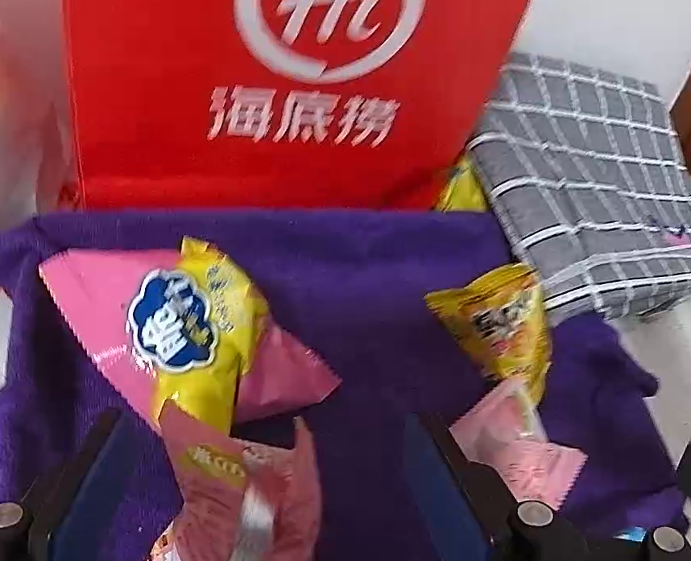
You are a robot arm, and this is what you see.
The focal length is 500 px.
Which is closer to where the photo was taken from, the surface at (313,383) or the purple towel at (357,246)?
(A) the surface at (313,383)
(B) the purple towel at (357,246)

A

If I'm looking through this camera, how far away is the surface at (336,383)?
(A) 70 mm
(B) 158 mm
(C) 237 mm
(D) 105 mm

C

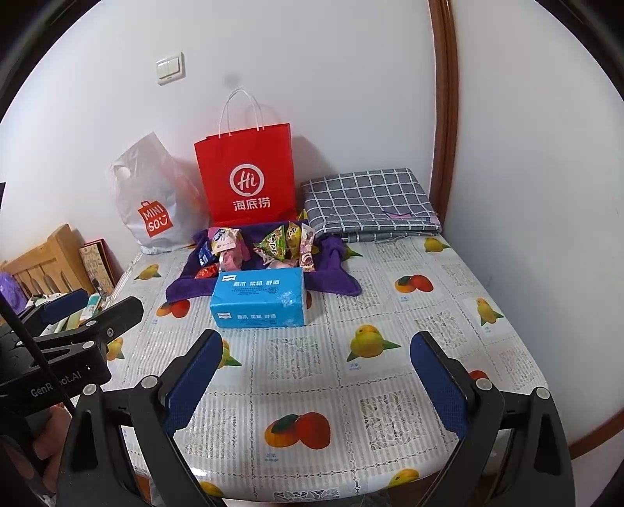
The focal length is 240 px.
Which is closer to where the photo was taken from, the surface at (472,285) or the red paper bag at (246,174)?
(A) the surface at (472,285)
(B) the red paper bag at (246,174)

A

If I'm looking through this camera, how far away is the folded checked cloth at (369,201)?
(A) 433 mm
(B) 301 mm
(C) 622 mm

C

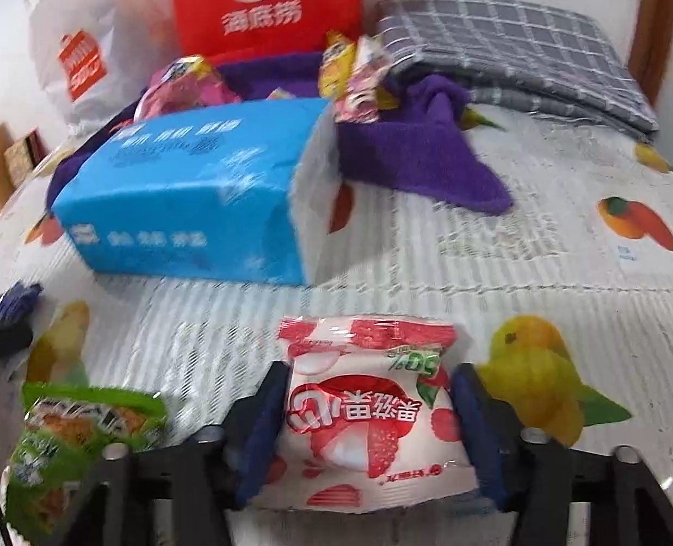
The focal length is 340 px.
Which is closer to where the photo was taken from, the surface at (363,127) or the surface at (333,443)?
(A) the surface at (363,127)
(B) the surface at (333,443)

B

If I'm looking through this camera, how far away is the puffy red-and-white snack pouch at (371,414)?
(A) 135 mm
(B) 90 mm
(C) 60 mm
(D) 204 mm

B

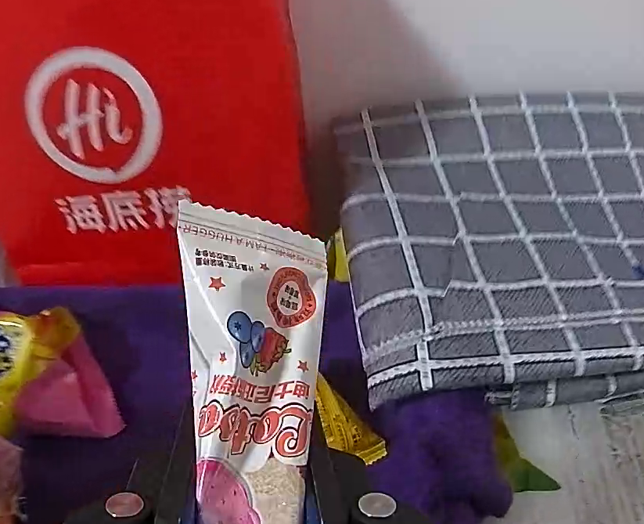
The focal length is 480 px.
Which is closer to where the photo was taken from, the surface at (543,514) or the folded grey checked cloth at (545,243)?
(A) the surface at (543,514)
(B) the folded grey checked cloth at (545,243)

A

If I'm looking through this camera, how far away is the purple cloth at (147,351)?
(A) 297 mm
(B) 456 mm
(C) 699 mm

A

